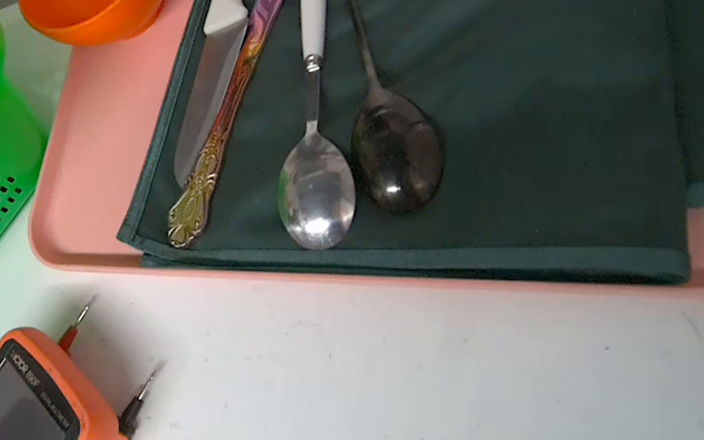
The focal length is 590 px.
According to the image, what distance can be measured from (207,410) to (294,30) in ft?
0.646

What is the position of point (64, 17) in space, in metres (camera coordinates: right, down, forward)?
(-0.185, -0.125, 0.349)

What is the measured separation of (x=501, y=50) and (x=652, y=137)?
67mm

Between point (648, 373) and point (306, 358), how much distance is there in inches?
4.92

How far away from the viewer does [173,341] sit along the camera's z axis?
0.978 feet

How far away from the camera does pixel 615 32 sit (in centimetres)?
28.7

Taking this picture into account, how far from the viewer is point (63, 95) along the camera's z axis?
0.356 meters

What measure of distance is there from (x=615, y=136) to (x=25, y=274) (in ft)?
1.018

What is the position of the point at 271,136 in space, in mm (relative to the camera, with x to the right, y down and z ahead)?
(-44, -42, 317)

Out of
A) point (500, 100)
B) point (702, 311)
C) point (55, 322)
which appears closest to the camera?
point (702, 311)

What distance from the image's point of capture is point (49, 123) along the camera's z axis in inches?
14.63

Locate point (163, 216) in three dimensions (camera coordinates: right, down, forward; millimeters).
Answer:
(-103, -2, 314)

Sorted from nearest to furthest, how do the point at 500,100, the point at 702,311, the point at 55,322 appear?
the point at 702,311 → the point at 500,100 → the point at 55,322

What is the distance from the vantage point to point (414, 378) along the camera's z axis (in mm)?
271

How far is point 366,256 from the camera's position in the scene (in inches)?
11.28

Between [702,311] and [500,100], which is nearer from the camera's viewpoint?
[702,311]

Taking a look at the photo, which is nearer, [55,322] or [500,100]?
[500,100]

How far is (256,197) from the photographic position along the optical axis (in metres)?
0.306

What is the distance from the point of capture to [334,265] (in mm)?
291

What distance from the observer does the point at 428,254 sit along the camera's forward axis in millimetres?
279

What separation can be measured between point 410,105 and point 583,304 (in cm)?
10.3

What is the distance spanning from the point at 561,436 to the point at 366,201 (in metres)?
0.113

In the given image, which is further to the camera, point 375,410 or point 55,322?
point 55,322
